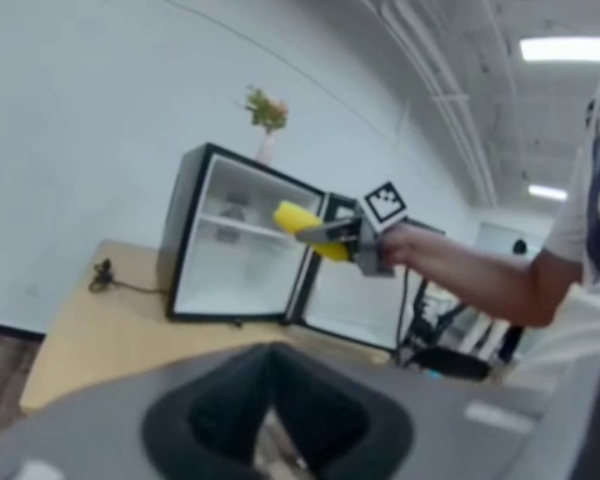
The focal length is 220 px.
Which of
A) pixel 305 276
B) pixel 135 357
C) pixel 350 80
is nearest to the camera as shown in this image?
pixel 135 357

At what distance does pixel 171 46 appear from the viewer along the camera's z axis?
0.84 metres

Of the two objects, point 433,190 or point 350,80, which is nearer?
point 350,80

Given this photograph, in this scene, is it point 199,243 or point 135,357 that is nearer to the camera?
point 135,357

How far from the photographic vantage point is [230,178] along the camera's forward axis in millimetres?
711

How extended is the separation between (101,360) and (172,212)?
1.518 feet

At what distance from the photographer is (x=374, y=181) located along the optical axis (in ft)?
6.89

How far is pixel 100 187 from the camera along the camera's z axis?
32.81 inches

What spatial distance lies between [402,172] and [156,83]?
2439 mm

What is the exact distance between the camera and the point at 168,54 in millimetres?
849

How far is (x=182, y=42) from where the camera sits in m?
0.87

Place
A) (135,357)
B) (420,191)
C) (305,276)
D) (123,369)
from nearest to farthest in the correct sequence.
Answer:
(123,369), (135,357), (305,276), (420,191)

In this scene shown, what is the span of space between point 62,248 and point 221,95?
1.22 meters

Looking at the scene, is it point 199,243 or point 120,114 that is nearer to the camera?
point 199,243

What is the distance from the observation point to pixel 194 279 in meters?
0.73

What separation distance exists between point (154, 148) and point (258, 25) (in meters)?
1.08

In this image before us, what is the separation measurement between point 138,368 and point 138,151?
1041 millimetres

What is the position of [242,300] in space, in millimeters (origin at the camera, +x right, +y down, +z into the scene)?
(-196, 210, 741)

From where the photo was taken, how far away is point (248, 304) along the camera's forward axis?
0.72 metres

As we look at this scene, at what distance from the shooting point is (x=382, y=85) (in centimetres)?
195.2

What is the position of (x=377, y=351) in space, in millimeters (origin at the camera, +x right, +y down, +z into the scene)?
(292, 413, 779)

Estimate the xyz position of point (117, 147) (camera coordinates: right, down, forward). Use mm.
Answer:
(-896, -466, 840)

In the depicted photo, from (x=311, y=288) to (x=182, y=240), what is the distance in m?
0.41
